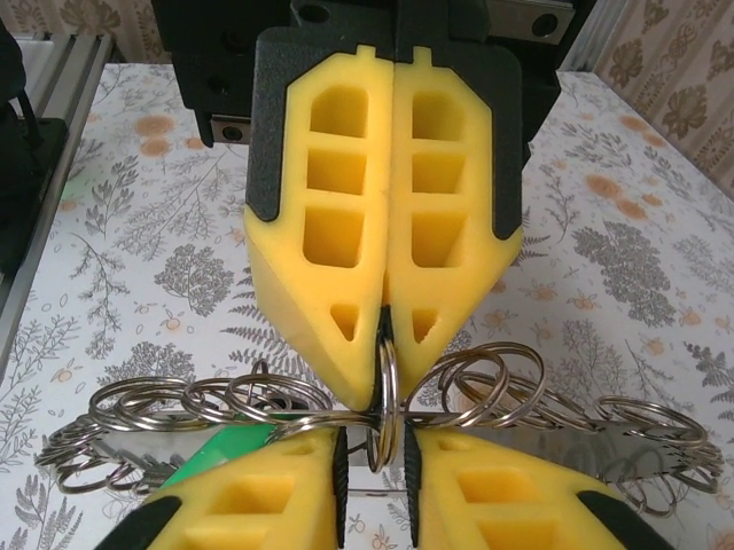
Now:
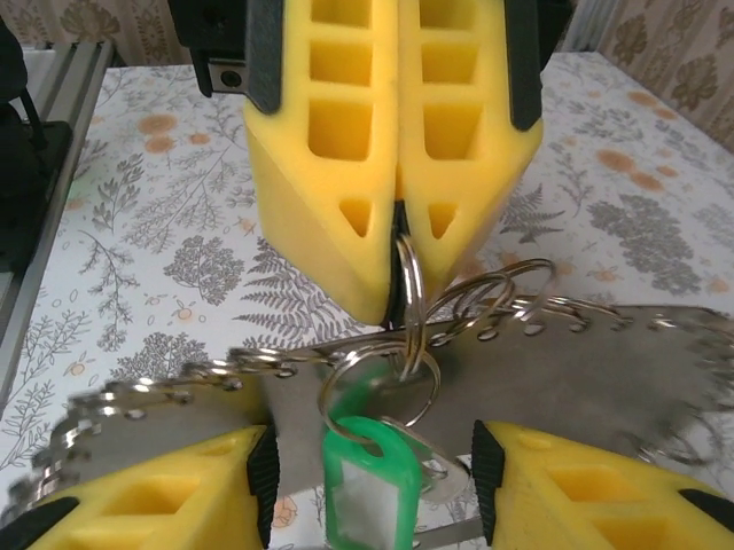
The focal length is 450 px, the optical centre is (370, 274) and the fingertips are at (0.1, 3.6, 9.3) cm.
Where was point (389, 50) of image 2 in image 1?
[382, 161]
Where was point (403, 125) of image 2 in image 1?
[392, 233]
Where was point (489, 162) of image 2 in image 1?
[469, 269]
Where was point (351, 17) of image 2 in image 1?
[347, 128]
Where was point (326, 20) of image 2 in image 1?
[324, 130]
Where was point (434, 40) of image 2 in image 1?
[424, 151]
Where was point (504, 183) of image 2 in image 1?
[482, 289]
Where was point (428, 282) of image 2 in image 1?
[405, 384]
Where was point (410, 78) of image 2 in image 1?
[400, 187]
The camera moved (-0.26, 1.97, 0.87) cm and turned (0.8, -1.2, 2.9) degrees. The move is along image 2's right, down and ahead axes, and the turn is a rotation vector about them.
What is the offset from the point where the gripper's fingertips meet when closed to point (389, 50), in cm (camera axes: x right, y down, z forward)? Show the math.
Same point in image 1: (382, 161)
Lens distortion: small
With the camera's turn undone = (382, 161) rotated by (-0.8, 1.2, -2.9) degrees = (386, 167)
Disparity in y = 167 - 50 = 117 px
Pixels from centre = 167 - 274 = -107 px
Depth = (focal length × move down - pixels from centre × move ahead) / disparity = (450 × 1.97 - (-107) × 0.87) / 117 = (886.5 - (-93.09)) / 117 = 979.59 / 117 = 8.4 cm
Right of the camera = (x - centre x) × depth / focal length = (389 - 370) × 8.4 / 450 = 0.4 cm
Down from the camera = (y - centre y) × depth / focal length = (50 - 274) × 8.4 / 450 = -4.2 cm
From the fingertips = (right, down, depth) - fingertips = (0.4, -4.2, 8.4) - (0.1, 3.6, 9.3) = (0.3, -7.8, -0.9) cm
Is that point where the fingertips would close? no
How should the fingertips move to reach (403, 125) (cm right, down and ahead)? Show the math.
Same point in image 1: (392, 233)
Lens distortion: small
With the camera's turn undone = (392, 233) rotated by (-0.8, 1.2, -2.9) degrees = (399, 238)
Disparity in y = 238 - 125 = 113 px
Pixels from centre = 238 - 274 = -36 px
Depth = (focal length × move down - pixels from centre × move ahead) / disparity = (450 × 1.97 - (-36) × 0.87) / 113 = (886.5 - (-31.32)) / 113 = 917.82 / 113 = 8.1 cm
Right of the camera = (x - centre x) × depth / focal length = (403 - 370) × 8.1 / 450 = 0.6 cm
Down from the camera = (y - centre y) × depth / focal length = (125 - 274) × 8.1 / 450 = -2.7 cm
From the fingertips = (right, down, depth) - fingertips = (0.6, -2.7, 8.1) - (0.1, 3.6, 9.3) = (0.5, -6.3, -1.2) cm
Is that point where the fingertips would close? no
